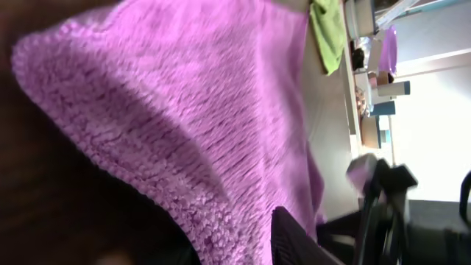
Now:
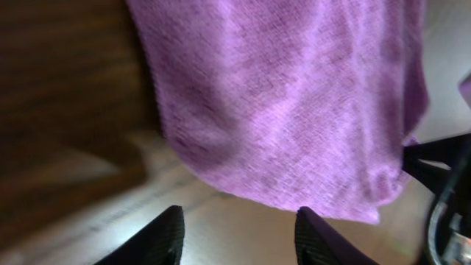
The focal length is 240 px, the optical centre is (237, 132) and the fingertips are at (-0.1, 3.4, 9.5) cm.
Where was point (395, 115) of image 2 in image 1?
[305, 200]
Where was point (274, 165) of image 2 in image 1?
out of view
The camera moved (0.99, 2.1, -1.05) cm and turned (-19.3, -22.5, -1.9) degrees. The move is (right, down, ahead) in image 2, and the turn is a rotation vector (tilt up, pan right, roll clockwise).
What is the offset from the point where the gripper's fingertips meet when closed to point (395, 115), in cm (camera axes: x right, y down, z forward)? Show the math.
Match in image 1: (305, 200)
Lens distortion: small, but there's too little parallax to triangulate reliably
Estimated depth ≈ 23.7 cm
Right of the camera ≈ 15.8 cm
Down from the camera ≈ -1.8 cm
Offset = (right, down, depth) - fingertips = (15.8, -1.8, 23.7) - (-0.1, 3.4, 9.5) = (15.9, -5.2, 14.2) cm
Is that point where the fingertips would close? no
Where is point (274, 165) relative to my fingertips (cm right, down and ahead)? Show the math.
Match in image 1: out of view, so can't triangulate
Estimated depth ≈ 14.4 cm
Right of the camera = (x - centre x) · depth / focal length = (274 - 237) · 14.4 / 240 = 2.2 cm
Down from the camera = (y - centre y) · depth / focal length = (165 - 132) · 14.4 / 240 = 2.0 cm
Offset = (right, down, depth) - fingertips = (2.2, 2.0, 14.4) - (-0.1, 3.4, 9.5) = (2.3, -1.4, 4.9) cm
Is that point where the fingertips would close? no
